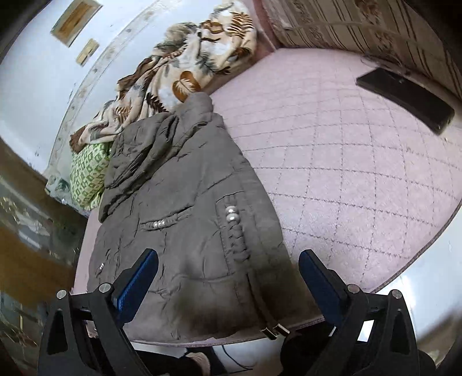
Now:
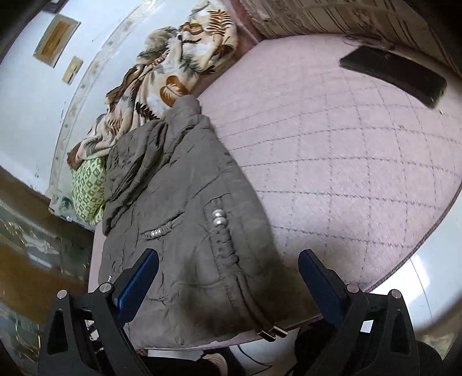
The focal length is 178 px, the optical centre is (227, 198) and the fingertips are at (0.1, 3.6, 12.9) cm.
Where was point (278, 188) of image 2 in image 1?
[289, 192]
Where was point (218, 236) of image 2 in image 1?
[231, 232]
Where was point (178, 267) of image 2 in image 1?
[182, 260]
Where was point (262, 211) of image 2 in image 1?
[274, 212]
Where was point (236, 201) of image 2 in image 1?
[249, 199]
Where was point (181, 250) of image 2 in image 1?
[187, 243]
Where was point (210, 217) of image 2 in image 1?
[222, 212]
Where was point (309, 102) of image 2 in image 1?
[324, 114]
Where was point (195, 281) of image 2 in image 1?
[201, 275]
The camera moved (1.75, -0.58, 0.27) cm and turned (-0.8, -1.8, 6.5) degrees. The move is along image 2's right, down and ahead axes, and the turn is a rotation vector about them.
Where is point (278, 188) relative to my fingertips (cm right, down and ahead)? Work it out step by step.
Match in image 1: (289, 192)
Lens distortion: too large to triangulate
Depth ≈ 16.8 cm
Right of the camera = (x − centre x) × depth / focal length = (278 − 227) × 16.8 / 178 = 4.8 cm
Down from the camera = (y − centre y) × depth / focal length = (188 − 198) × 16.8 / 178 = -0.9 cm
Offset = (right, down, depth) − fingertips = (4.8, -0.9, 16.8) − (0.1, 3.6, 12.9) = (4.7, -4.5, 3.9) cm
Is that point where the fingertips would close? no
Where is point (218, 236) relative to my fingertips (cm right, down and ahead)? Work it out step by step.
Match in image 1: (231, 232)
Lens distortion: small
Without the rotation = (231, 232) rotated by (0.8, 1.8, -6.5) degrees = (240, 228)
Parallax in x = 240 − 218 = 22 px
Pixels from centre = 240 − 227 = 13 px
Depth = (focal length × move right − pixels from centre × move ahead) / parallax = (178 × 1.75 − 13 × 0.27) / 22 = (311.5 − 3.51) / 22 = 307.99 / 22 = 14.0 cm
Right of the camera = (x − centre x) × depth / focal length = (218 − 227) × 14.0 / 178 = -0.7 cm
Down from the camera = (y − centre y) × depth / focal length = (236 − 198) × 14.0 / 178 = 3.0 cm
Offset = (right, down, depth) − fingertips = (-0.7, 3.0, 14.0) − (0.1, 3.6, 12.9) = (-0.8, -0.6, 1.1) cm
Is that point where the fingertips would close? maybe
